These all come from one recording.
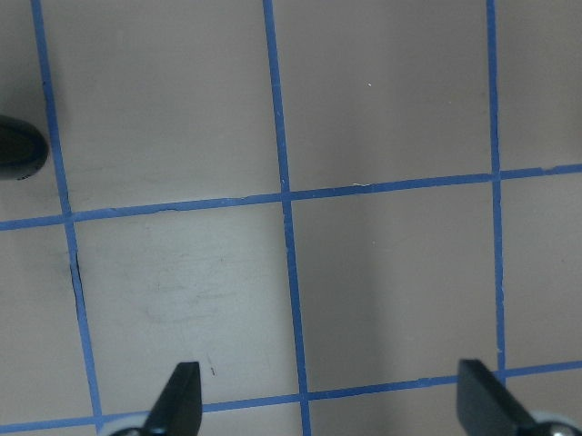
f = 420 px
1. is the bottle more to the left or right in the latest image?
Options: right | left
left
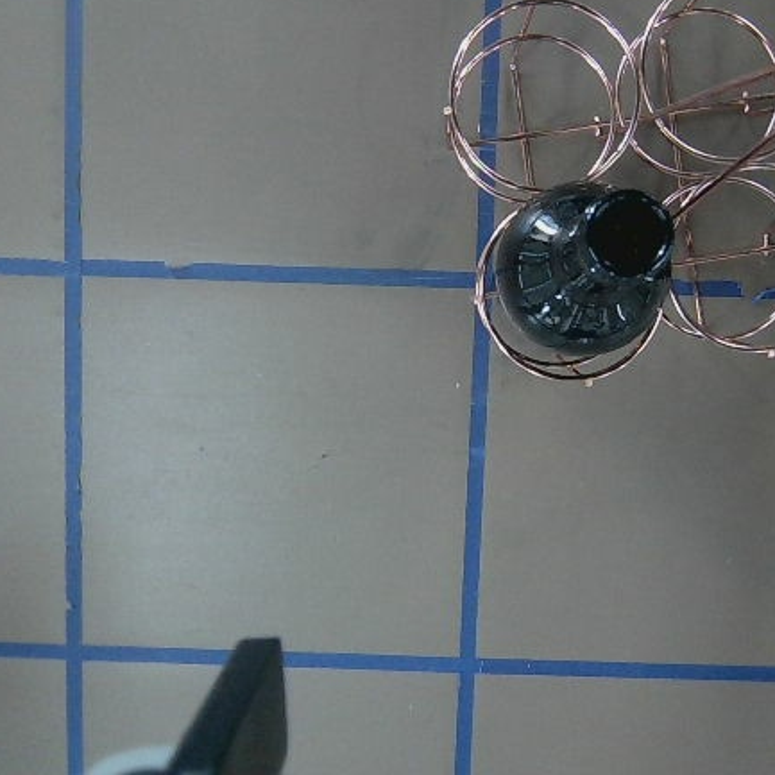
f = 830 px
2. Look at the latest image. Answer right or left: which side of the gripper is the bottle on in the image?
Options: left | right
right
